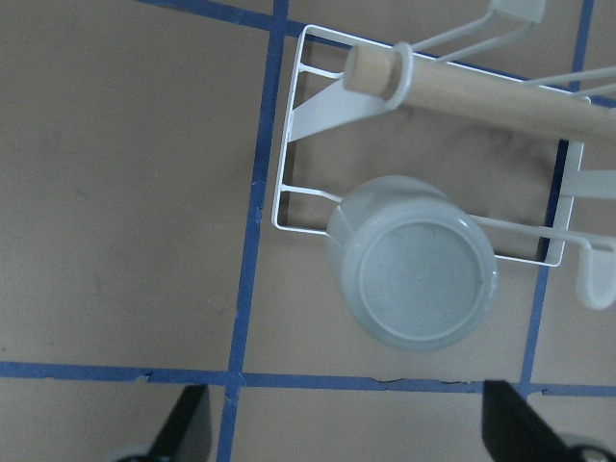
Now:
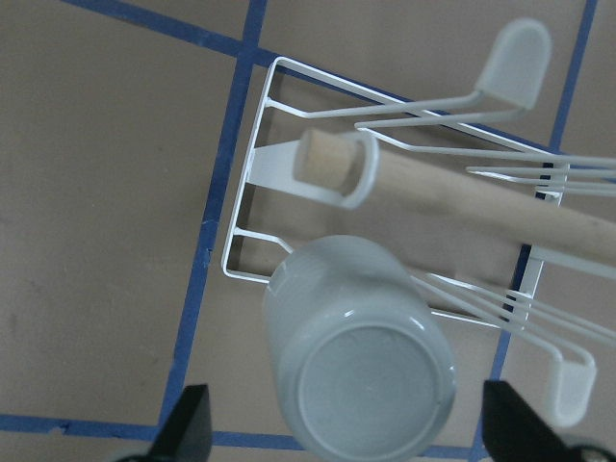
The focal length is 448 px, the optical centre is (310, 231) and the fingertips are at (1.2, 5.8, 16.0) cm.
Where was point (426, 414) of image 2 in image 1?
[472, 295]
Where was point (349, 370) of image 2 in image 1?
[400, 263]
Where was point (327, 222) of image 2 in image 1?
[366, 174]
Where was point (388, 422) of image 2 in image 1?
[439, 304]
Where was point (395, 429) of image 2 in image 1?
[446, 310]
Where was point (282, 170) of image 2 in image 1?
[324, 113]
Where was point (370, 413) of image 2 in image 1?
[422, 299]
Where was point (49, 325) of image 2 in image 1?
[128, 284]
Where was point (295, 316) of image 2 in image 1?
[349, 228]
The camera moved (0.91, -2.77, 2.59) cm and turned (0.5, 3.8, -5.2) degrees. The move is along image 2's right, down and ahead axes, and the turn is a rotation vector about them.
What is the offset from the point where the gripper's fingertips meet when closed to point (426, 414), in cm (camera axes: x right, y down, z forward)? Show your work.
Same point in image 1: (472, 295)
Lens distortion: small
Corrected for the turn = (472, 295) rotated by (-0.5, -3.8, 5.2) degrees = (433, 310)
Disparity in y = 310 - 414 = -104 px
Pixels from centre = 310 - 231 = 79 px
Depth = (focal length * move down - pixels from centre * move ahead) / disparity = (448 * (-2.77) - 79 * 2.59) / (-104) = (-1240.96 - 204.61) / (-104) = -1445.57 / (-104) = 13.9 cm
Right of the camera = (x - centre x) * depth / focal length = (426 - 310) * 13.9 / 448 = 3.6 cm
Down from the camera = (y - centre y) * depth / focal length = (414 - 231) * 13.9 / 448 = 5.7 cm
Offset = (right, down, depth) - fingertips = (3.6, 5.7, 13.9) - (1.2, 5.8, 16.0) = (2.4, -0.1, -2.1) cm
Would closing now pinch that exact spot? maybe
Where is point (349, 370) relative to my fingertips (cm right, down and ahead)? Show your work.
Same point in image 1: (400, 263)
Lens distortion: small
Corrected for the turn = (400, 263) rotated by (-0.5, -3.8, 5.2) degrees = (366, 273)
Disparity in y = 273 - 370 = -97 px
Pixels from centre = 273 - 231 = 42 px
Depth = (focal length * move down - pixels from centre * move ahead) / disparity = (448 * (-2.77) - 42 * 2.59) / (-97) = (-1240.96 - 108.78) / (-97) = -1349.74 / (-97) = 13.9 cm
Right of the camera = (x - centre x) * depth / focal length = (349 - 310) * 13.9 / 448 = 1.2 cm
Down from the camera = (y - centre y) * depth / focal length = (370 - 231) * 13.9 / 448 = 4.3 cm
Offset = (right, down, depth) - fingertips = (1.2, 4.3, 13.9) - (1.2, 5.8, 16.0) = (0.0, -1.5, -2.1) cm
Would closing now pinch that exact spot? maybe
